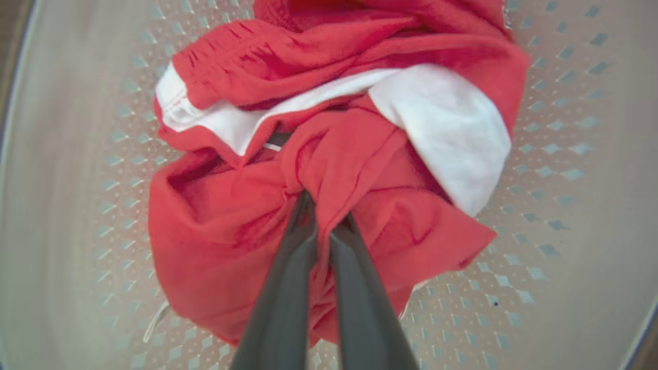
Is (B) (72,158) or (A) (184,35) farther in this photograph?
(A) (184,35)

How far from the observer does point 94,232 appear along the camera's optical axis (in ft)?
0.445

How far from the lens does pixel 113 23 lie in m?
0.114

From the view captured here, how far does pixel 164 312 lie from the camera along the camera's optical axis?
6.20 inches

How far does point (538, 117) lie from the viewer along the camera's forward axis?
0.400 ft

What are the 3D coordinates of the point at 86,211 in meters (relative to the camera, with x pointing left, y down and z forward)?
(0.131, 0.018, 0.129)

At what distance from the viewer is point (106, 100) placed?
12.4 cm

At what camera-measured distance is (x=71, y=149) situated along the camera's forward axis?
0.379ft

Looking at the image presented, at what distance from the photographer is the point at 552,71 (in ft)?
0.381

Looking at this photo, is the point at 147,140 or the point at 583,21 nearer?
the point at 583,21

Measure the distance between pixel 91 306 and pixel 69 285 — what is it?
1.7cm

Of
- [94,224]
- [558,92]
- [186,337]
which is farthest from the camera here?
[186,337]

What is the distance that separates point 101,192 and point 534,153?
23.1 cm

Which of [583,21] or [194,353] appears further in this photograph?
[194,353]

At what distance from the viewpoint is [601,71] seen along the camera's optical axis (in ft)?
0.312

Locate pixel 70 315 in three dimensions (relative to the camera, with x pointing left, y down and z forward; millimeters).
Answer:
(134, 72, 121)

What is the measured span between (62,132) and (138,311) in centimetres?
11.2

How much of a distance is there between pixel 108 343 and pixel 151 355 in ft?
0.077

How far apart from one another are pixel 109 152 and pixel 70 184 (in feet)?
0.080

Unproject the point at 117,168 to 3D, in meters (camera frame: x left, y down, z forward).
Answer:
(0.123, -0.005, 0.141)

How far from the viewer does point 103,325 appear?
13.2cm

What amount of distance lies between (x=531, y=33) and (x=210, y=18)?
0.616 ft

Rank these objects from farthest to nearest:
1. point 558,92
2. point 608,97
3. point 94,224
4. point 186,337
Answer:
1. point 186,337
2. point 94,224
3. point 558,92
4. point 608,97
